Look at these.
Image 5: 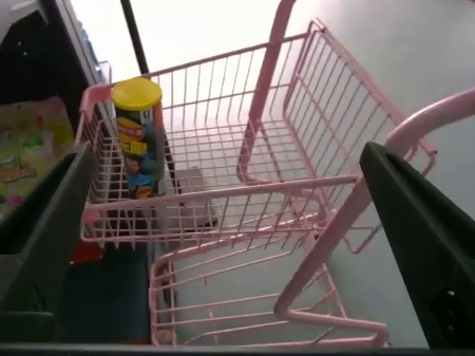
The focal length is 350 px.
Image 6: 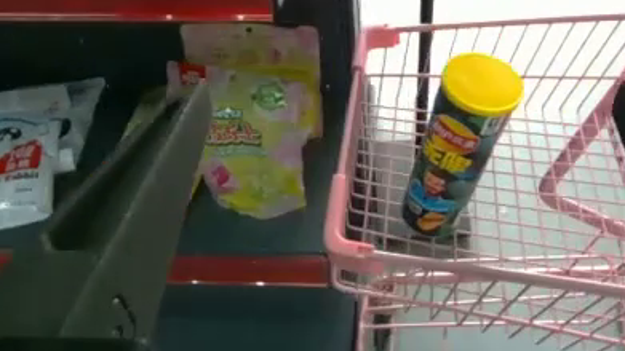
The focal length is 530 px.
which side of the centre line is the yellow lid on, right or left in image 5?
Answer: left
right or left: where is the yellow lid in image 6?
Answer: right
